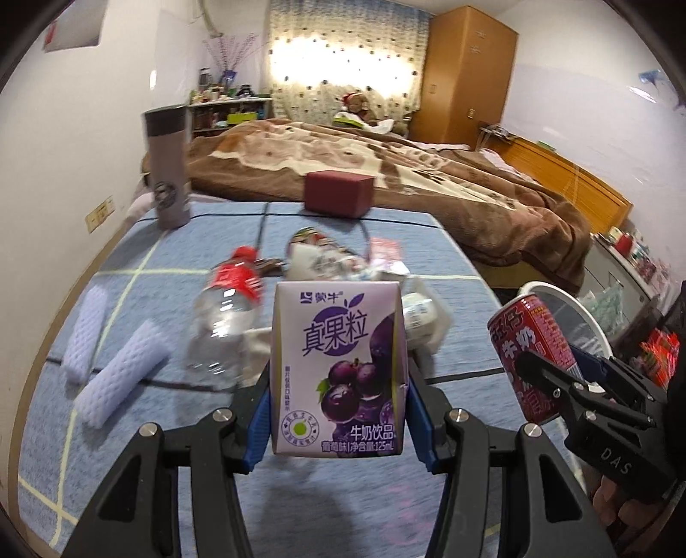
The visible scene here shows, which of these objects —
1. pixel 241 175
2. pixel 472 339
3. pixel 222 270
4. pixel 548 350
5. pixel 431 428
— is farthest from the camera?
pixel 241 175

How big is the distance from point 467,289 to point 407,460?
9.71 inches

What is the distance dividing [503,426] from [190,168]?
823 millimetres

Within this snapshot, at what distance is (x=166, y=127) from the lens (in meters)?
0.250

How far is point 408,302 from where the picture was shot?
22.6cm

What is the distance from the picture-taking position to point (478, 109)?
151.8 cm

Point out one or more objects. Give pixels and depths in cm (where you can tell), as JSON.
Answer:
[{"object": "grey tumbler", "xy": [166, 167], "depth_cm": 28.9}, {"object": "brown blanket", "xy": [428, 172], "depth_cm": 94.3}, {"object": "purple grape milk carton", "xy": [338, 365], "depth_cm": 8.4}, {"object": "can", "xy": [531, 347], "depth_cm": 13.1}, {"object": "dark red box", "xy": [338, 198], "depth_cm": 40.2}, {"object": "clear plastic bottle", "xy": [226, 313]}]

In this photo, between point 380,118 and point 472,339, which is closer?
point 472,339

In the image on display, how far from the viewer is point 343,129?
1479 millimetres

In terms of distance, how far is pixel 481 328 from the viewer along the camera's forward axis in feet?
0.926

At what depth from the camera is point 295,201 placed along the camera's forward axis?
57.6 centimetres

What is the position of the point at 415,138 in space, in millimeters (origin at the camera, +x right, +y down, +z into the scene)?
(740, -1536, 2154)

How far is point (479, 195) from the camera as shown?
0.907 meters

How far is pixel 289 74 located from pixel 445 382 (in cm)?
267.1

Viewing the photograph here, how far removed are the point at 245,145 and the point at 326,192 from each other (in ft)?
1.994

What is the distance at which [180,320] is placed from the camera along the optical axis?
0.233 meters

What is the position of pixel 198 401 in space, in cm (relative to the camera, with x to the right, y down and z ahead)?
(-11.2, 8.3, 17.8)
